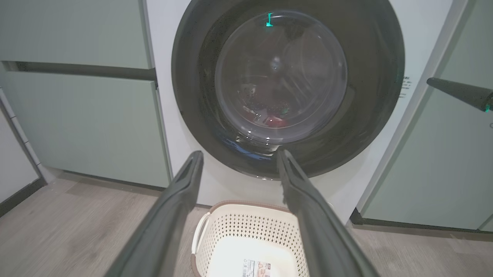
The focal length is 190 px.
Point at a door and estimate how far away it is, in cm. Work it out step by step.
Position in the image: (377, 77)
Edge pixels: (173, 90), (400, 90)
Size in pixels = 400 - 173 = 227 px
Actual size: about 47.2 cm
Depth = focal length * actual size / size in pixels = 190 * 47.2 / 227 = 39.5 cm
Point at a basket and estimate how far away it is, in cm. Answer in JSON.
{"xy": [247, 227], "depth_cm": 58.6}
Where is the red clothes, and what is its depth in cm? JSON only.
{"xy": [274, 122], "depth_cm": 50.2}
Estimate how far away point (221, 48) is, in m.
0.409
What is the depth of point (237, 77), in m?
0.459
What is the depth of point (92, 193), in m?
0.751
